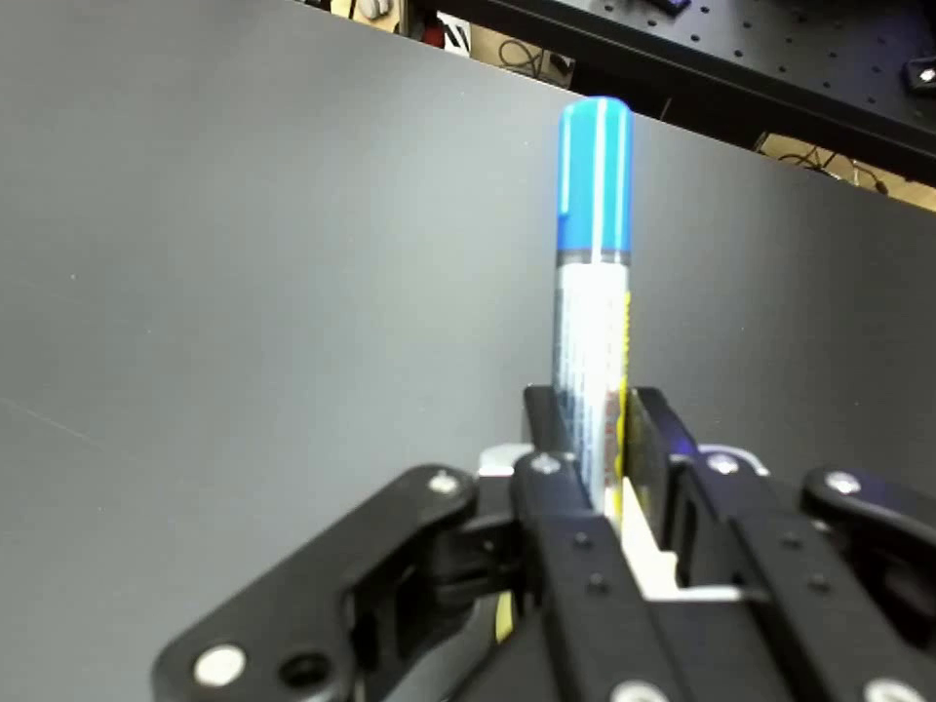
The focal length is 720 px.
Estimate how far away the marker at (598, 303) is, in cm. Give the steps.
True size ≈ 1.7 cm
Opposite edges: (555, 302), (629, 304)
Apparent size = √((629 - 555)² + (304 - 302)²) = 74 px
Distance from the camera = focal length × true size / apparent size = 720 × 1.7 / 74 = 16.5 cm
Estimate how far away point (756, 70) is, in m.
0.47
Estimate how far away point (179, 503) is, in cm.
32.0
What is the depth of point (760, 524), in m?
0.10
